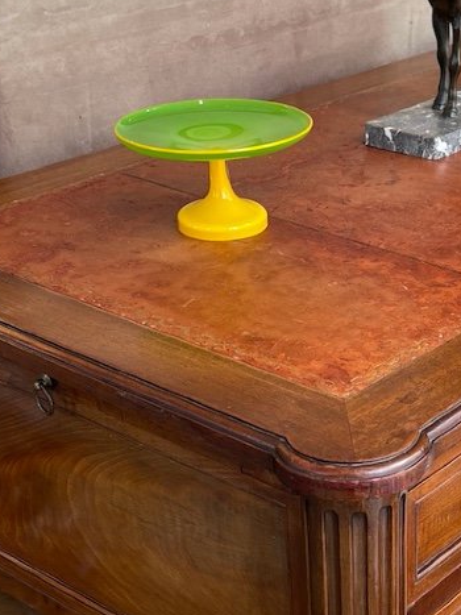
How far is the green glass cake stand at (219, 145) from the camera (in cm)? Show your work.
Endpoints: (114, 129), (312, 129)
True span ≈ 22.4 cm
Span in the image = 312 - 114 = 198 px
Focal length ≈ 1240 px
Distance = focal length · true span / span in the image = 1240 · 22.4 / 198 = 140.3 cm
